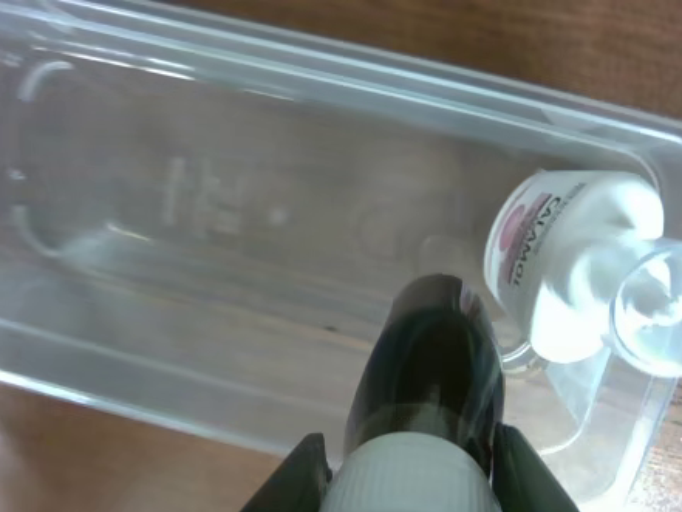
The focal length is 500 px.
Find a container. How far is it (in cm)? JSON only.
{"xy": [192, 177], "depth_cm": 26.0}
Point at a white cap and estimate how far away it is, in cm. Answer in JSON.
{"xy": [409, 505], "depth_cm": 7.0}
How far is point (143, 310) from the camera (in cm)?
27.7
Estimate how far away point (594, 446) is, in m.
0.269
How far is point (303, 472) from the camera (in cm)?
7.6
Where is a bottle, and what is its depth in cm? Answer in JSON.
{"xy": [600, 285], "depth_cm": 12.8}
